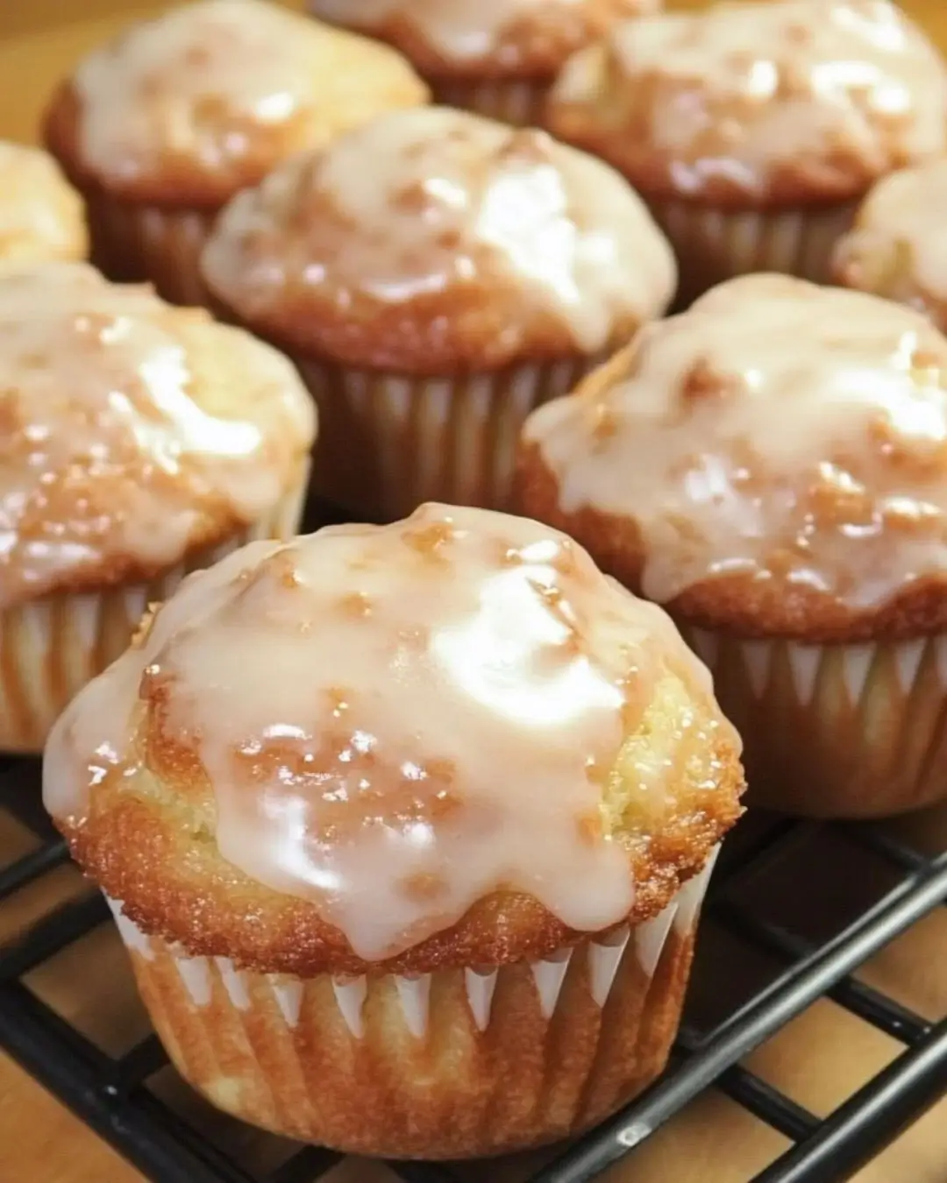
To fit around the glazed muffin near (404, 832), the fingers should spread 6.8 centimetres.
